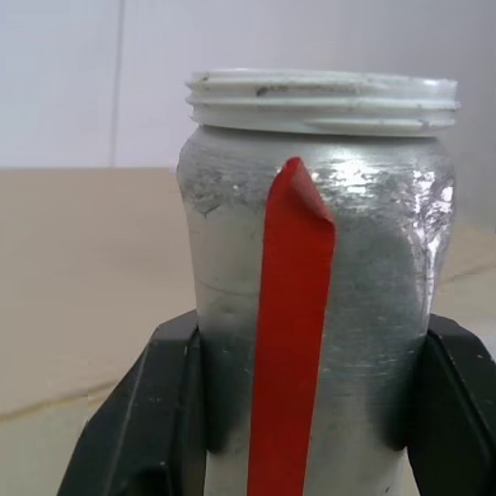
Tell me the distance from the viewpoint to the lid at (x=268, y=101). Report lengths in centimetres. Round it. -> 7 cm
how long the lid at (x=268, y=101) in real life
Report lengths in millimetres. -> 38 mm
